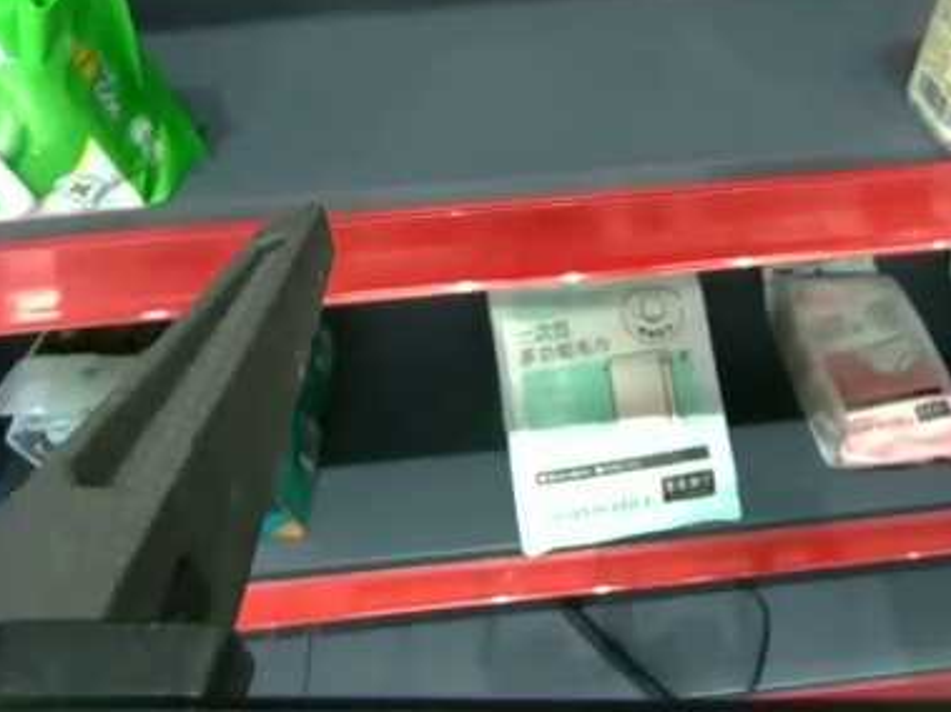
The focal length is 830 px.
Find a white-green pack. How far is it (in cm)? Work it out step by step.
Position in the image: (623, 470)
Opposite edges: (505, 426), (719, 397)
Size in pixels = √((719 − 505)² + (426 − 397)²) = 216 px
Real size ≈ 17.2 cm
Distance from the camera = focal length × real size ÷ size in pixels = 830 × 17.2 ÷ 216 = 66.1 cm
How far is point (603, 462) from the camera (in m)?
0.645
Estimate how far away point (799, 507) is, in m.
0.686
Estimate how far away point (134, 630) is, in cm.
6.5
